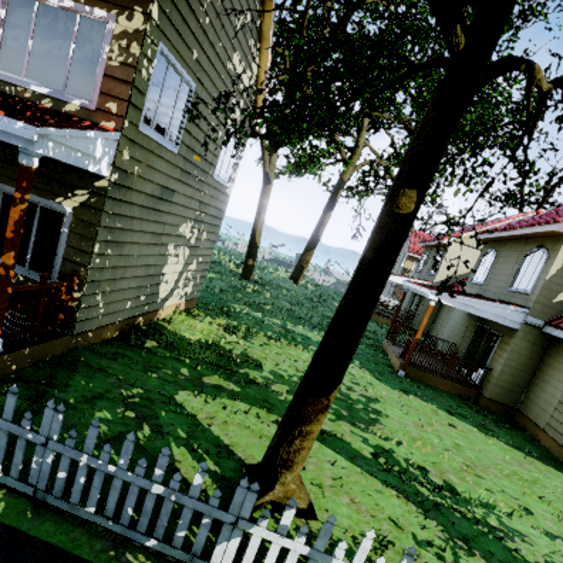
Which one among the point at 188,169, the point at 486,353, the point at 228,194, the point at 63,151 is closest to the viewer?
the point at 63,151

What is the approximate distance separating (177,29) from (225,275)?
19.6 m

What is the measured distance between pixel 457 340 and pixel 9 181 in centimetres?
1895

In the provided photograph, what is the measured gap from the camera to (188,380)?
870 cm

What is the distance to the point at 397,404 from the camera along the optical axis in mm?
12331

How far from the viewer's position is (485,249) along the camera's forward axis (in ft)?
74.7

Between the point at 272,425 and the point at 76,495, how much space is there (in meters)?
4.19

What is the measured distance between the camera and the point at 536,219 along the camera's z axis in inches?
727

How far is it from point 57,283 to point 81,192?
63.0 inches

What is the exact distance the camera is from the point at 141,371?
8.30m

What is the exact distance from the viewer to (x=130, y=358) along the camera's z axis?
28.7 ft

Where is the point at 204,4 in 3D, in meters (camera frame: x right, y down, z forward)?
(-1.49, -5.03, 9.20)

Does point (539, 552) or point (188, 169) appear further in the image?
point (188, 169)

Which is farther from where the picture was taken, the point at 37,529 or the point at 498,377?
the point at 498,377

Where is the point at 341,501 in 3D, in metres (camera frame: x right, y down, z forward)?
(0.85, 3.13, 6.16)

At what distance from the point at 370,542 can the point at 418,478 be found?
4.58 meters

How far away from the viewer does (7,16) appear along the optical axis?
25.4 ft

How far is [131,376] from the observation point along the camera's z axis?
7846 millimetres

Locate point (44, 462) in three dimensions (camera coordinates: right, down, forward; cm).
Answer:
(-235, 179, 414)

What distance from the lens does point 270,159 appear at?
2794 centimetres

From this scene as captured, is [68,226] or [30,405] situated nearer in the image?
[30,405]

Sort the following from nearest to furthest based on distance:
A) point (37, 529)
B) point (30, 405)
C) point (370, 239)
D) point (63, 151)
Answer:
point (37, 529), point (370, 239), point (30, 405), point (63, 151)

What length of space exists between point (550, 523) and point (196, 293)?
11415 millimetres
